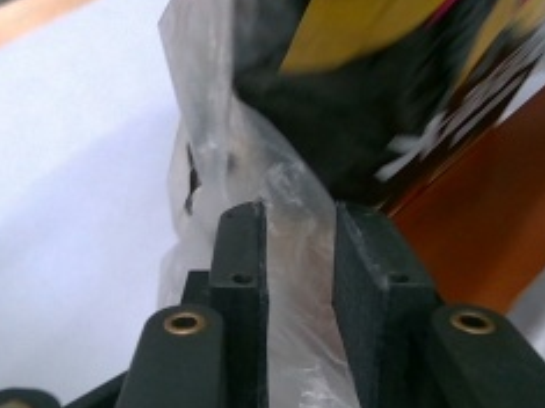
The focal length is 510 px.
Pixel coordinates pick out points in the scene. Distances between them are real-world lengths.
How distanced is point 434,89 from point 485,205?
8.0 centimetres

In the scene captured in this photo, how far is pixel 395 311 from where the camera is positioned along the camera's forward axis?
0.074 metres

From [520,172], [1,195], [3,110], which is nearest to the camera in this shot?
[520,172]

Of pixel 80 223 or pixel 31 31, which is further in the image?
pixel 31 31

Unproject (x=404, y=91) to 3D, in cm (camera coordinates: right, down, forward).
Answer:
(2.8, -2.4, 11.1)

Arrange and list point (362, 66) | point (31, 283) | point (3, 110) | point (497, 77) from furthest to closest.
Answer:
point (3, 110) > point (31, 283) > point (497, 77) > point (362, 66)

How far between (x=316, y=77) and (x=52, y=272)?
18.4cm

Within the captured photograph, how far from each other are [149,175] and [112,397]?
0.687 feet

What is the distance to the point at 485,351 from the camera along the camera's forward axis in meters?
0.065

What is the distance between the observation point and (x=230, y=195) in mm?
117

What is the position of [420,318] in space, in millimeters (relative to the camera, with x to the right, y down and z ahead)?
(22, 17, 75)

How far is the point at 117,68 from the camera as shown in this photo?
0.332m

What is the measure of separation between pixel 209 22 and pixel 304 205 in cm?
4.2

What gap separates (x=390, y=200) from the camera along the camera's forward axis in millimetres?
154

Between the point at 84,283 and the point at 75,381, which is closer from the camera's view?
the point at 75,381

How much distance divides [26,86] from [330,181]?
10.94 inches

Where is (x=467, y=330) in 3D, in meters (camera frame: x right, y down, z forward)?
(0.026, 0.017, 0.069)

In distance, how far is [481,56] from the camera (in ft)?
0.389

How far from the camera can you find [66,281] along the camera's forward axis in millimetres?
225

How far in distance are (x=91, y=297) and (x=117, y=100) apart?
140mm

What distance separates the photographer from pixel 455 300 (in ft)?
0.509

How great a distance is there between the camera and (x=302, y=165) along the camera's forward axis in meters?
0.109

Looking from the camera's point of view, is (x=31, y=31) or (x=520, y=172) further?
(x=31, y=31)
